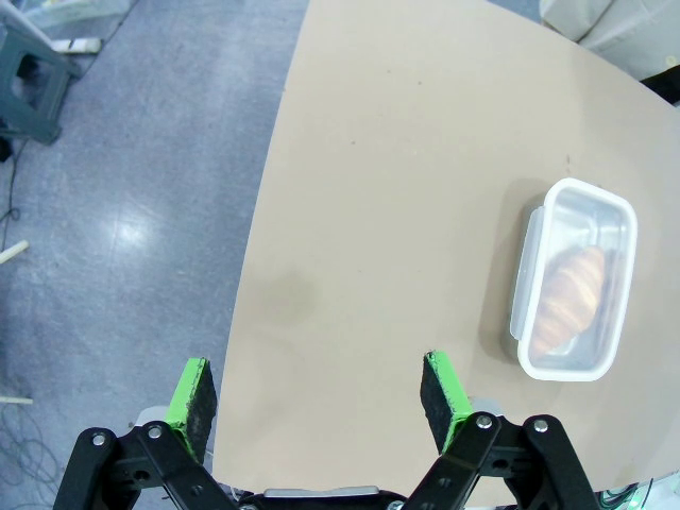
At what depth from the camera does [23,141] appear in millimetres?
1125

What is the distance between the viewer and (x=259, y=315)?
354mm

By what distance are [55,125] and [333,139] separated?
4.490ft

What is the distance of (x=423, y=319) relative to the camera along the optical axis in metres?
0.37

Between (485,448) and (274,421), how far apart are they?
1.046ft

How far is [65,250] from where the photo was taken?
1.15m

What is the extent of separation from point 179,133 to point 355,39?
991 millimetres

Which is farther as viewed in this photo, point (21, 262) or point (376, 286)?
point (21, 262)

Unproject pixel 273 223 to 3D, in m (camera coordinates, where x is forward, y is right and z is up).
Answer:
(0.352, -0.061, 0.034)

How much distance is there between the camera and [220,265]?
3.855 ft

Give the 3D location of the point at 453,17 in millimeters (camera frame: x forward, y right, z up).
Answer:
(359, 126, 270)

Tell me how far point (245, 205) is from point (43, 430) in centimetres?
131.5

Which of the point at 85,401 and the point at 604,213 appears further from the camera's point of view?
the point at 85,401

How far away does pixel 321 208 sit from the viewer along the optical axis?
1.165ft

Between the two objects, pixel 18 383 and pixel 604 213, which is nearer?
pixel 604 213

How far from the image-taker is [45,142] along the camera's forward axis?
1115 mm

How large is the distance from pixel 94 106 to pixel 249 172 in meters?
0.68

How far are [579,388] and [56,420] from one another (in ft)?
5.62

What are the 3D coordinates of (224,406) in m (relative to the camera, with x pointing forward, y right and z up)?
(0.356, -0.115, -0.146)

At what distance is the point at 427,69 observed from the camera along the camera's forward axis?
359 mm

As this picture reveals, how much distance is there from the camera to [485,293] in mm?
373
